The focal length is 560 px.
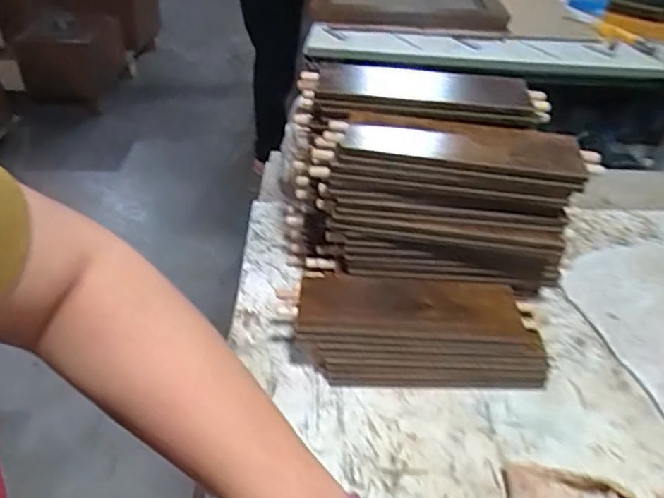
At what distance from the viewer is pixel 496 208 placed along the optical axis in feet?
1.442

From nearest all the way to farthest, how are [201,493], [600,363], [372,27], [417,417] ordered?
[201,493], [417,417], [600,363], [372,27]

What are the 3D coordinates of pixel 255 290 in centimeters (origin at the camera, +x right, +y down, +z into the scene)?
(-7.8, 4.2, 57.5)

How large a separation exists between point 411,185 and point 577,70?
1.025 m

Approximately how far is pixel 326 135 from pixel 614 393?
32.7cm

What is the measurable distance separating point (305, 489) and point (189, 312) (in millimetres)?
115

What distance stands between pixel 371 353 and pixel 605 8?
52.86 inches

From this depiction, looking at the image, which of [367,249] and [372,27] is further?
[372,27]

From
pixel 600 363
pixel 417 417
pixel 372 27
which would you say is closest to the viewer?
pixel 417 417

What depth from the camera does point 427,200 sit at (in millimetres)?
443

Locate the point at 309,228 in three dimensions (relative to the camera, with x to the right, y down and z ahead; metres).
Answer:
(-0.022, -0.021, 0.561)

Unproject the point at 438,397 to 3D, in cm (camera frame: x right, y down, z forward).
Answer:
(9.0, 12.5, 47.4)

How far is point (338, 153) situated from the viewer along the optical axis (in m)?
0.442

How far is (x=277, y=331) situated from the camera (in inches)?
20.73

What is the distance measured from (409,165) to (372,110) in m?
0.079

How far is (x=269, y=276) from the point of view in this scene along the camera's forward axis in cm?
59.1

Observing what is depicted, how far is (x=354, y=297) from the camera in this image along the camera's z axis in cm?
47.9

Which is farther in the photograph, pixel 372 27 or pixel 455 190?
pixel 372 27

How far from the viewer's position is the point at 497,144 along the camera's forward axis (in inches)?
17.05

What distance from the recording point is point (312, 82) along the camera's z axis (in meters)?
0.504

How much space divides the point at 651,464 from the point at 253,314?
13.99 inches

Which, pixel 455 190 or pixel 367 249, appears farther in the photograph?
pixel 367 249

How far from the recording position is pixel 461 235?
0.456 metres
